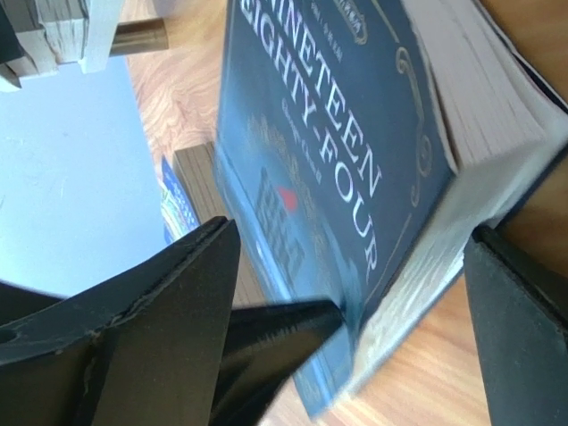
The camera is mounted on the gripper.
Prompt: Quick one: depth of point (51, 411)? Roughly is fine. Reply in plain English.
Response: Roughly 7 cm.

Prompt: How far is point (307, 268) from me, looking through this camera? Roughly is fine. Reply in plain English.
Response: Around 22 cm.

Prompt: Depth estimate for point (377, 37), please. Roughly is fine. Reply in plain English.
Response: Depth: 13 cm.

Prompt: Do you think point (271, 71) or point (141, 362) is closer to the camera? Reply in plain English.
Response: Point (141, 362) is closest.

